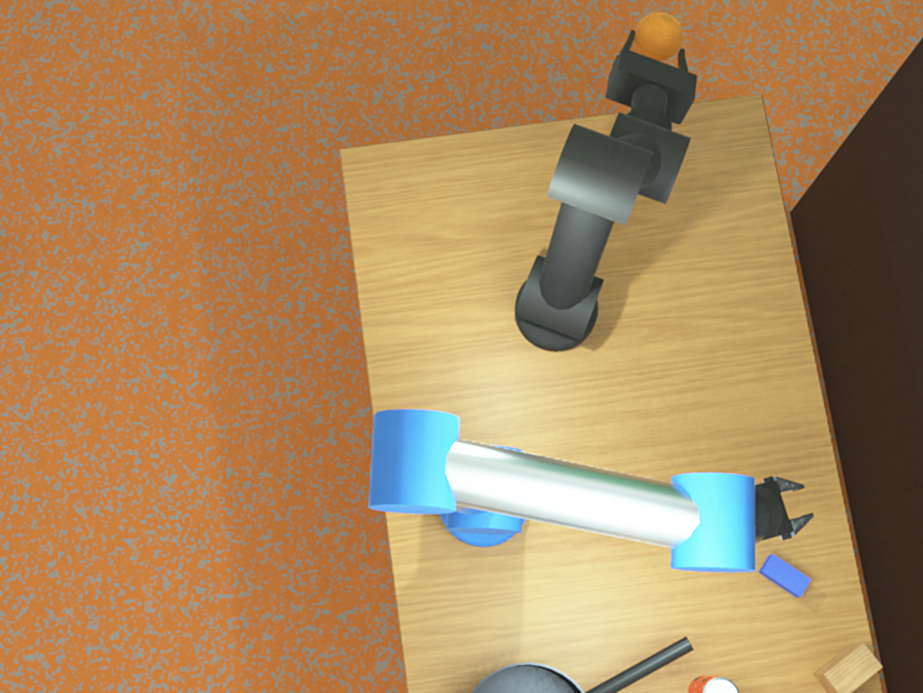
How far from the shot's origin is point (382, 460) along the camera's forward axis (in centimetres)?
163.7

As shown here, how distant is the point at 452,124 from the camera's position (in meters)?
3.02

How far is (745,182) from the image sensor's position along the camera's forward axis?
2198 millimetres

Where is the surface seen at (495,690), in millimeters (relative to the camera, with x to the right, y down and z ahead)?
(51, 522, 2011)

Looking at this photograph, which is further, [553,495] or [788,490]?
[788,490]

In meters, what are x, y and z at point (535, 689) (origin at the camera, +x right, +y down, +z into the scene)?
(0.113, 0.521, 2.012)

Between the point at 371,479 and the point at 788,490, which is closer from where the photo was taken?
the point at 371,479

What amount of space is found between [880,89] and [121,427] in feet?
6.13

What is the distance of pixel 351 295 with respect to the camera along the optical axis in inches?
115.25

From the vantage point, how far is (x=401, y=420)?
163.5 cm

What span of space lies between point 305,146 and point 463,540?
1.28 m

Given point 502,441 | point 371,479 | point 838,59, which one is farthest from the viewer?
point 838,59

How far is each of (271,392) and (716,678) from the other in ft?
4.29

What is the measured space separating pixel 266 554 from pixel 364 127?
3.217ft

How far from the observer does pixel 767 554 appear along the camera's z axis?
206.2cm

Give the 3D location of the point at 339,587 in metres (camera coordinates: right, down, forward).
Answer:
(-0.257, 0.507, 2.786)

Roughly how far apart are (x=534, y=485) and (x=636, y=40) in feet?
2.70

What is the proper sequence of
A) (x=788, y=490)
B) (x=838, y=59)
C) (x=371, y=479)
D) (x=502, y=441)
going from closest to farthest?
(x=371, y=479) → (x=788, y=490) → (x=502, y=441) → (x=838, y=59)

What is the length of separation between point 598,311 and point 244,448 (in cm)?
104.2

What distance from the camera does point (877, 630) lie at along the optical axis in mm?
2749

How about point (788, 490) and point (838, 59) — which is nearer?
point (788, 490)

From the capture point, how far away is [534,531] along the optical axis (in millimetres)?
2069

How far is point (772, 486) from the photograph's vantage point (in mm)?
1826
